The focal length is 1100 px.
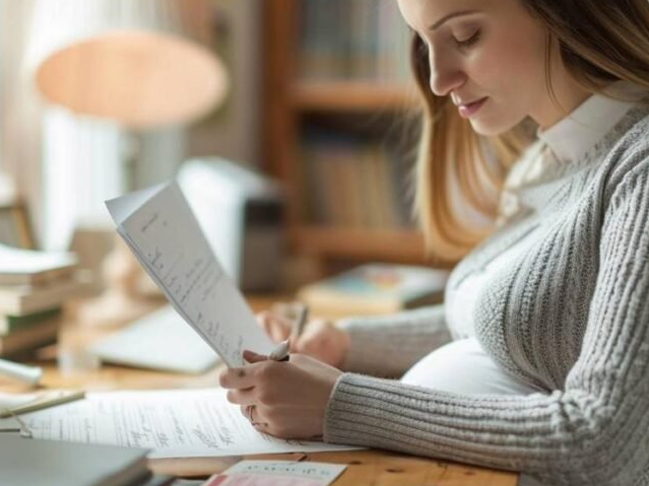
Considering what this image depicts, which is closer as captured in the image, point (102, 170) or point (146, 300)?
point (146, 300)

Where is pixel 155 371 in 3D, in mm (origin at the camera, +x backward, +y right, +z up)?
(-1420, -218, -167)

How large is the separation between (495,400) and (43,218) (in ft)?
4.84

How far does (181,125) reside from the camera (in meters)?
2.56

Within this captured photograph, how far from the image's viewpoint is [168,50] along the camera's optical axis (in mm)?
1924

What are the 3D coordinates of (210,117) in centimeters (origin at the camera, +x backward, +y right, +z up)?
(-268, -28, 31)

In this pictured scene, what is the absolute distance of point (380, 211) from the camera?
110 inches

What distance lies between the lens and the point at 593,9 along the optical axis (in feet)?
3.48

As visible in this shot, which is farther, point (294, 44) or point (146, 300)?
point (294, 44)

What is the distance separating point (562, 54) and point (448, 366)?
13.3 inches

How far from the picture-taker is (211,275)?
1137 millimetres

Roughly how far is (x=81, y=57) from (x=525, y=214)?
915 millimetres

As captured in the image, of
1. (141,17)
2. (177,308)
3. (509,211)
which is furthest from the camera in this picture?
(141,17)

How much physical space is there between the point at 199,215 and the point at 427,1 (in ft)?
3.75

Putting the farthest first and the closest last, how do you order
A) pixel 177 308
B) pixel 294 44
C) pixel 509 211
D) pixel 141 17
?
pixel 294 44 → pixel 141 17 → pixel 509 211 → pixel 177 308

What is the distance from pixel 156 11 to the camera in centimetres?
173

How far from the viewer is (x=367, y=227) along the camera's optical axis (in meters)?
2.81

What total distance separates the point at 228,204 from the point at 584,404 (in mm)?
1285

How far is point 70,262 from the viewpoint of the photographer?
4.99 ft

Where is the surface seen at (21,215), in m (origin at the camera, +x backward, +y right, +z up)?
(-1.68, -0.47, 0.04)

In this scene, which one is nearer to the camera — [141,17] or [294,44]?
[141,17]

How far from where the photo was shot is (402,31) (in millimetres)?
2676

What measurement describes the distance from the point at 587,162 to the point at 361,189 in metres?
1.66
